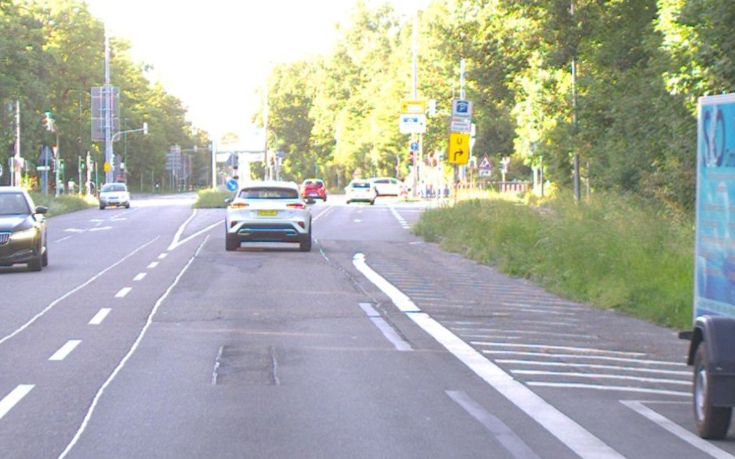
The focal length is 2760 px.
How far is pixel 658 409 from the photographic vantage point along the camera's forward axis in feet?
61.9

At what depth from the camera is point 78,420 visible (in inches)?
688

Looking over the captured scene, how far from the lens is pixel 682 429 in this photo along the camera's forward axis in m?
17.4

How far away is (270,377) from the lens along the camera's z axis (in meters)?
21.5

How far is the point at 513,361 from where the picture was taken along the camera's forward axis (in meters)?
23.7

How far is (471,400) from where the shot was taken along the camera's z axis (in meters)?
19.4

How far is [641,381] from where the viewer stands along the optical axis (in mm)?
21592

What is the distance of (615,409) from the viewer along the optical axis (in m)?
19.0

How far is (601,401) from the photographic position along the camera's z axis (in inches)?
774
